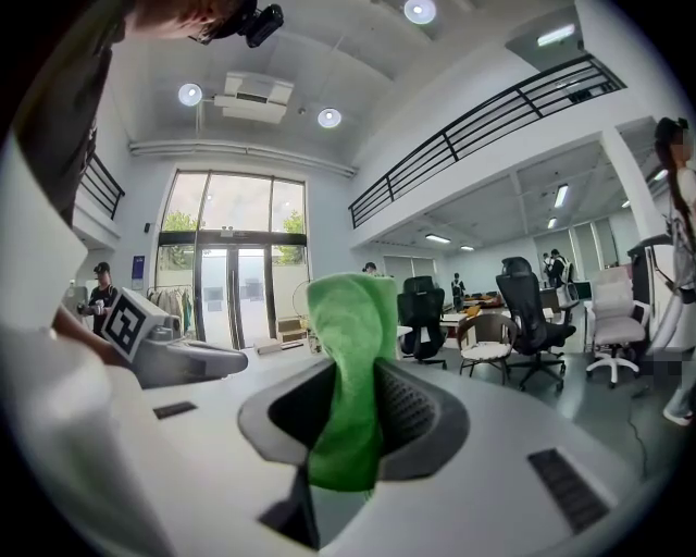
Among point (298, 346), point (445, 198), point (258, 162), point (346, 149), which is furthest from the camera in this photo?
point (346, 149)

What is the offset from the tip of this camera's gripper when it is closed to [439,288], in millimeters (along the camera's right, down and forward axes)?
(874, 70, 1452)

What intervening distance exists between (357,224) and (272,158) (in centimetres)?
304.4

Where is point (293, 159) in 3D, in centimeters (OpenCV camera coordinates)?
(-168.4, -321.0, 376.1)

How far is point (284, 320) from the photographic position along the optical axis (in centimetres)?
328.3

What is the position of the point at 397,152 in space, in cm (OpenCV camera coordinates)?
(99.4, -288.9, 322.1)

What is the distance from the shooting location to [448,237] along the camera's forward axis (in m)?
5.002

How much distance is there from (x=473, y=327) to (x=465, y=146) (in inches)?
108.98

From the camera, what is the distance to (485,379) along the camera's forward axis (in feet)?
4.185

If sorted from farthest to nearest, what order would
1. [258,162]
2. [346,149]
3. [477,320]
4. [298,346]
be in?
[346,149]
[258,162]
[477,320]
[298,346]

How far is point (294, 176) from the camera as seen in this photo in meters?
4.197

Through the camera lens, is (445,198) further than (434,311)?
Yes

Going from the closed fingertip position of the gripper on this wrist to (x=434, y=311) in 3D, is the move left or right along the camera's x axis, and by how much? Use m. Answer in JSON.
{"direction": "right", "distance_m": 0.813}

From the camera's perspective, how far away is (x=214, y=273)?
9.630 feet

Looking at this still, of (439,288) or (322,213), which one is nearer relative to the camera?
(439,288)

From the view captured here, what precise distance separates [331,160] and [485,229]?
526.5 centimetres

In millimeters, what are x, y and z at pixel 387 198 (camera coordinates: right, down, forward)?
(757, -1799, 3519)

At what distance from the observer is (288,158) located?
3693mm

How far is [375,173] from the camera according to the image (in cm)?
392.8

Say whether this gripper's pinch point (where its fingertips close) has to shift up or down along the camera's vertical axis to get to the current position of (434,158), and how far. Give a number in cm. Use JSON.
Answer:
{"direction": "up", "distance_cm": 226.5}

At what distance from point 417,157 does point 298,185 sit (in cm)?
342.4

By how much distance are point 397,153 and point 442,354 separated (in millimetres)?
4191

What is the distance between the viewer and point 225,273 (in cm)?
307.6

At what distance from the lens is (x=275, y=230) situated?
12.744 ft

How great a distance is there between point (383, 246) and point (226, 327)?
5001mm

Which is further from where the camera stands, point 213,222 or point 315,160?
point 315,160

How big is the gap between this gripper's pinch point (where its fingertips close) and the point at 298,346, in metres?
1.102
